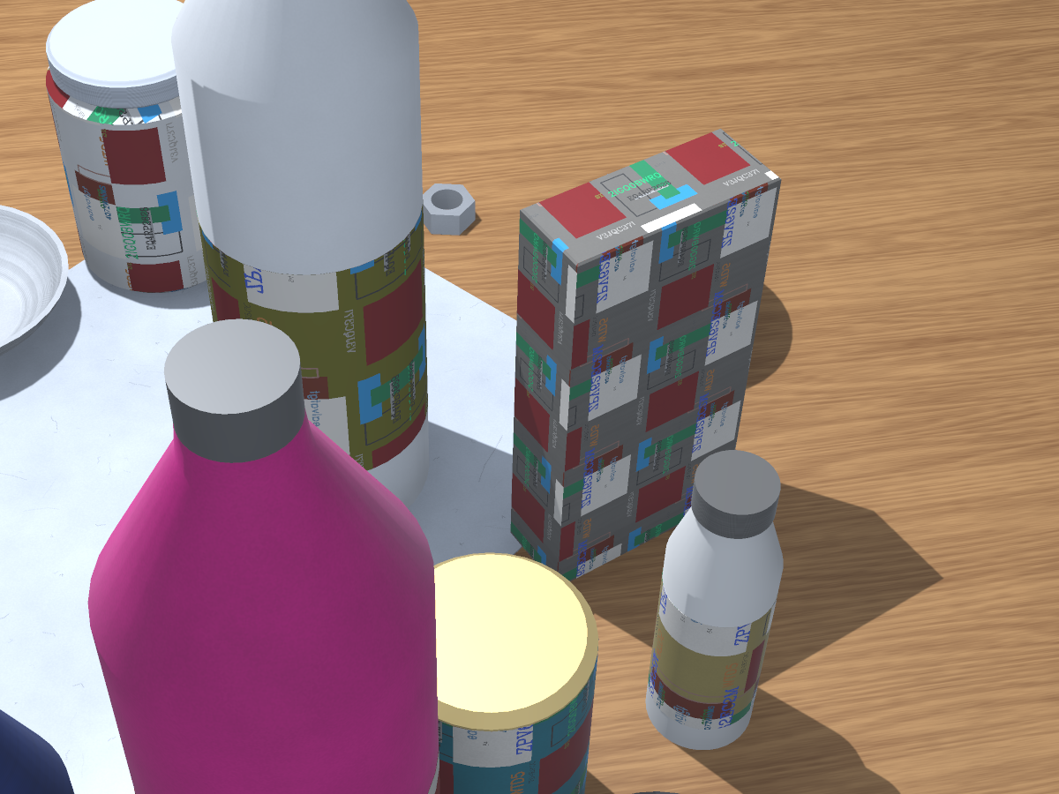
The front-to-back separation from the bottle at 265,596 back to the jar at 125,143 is 14.9 inches.
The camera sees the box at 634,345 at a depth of 25.1 inches.
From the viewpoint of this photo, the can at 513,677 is 22.0 inches away.
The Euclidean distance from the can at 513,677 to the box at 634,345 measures 5.7 inches.
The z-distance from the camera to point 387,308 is 25.8 inches.
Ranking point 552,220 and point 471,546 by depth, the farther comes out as point 471,546.
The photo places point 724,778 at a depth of 26.0 inches.
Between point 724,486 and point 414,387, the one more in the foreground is point 724,486.
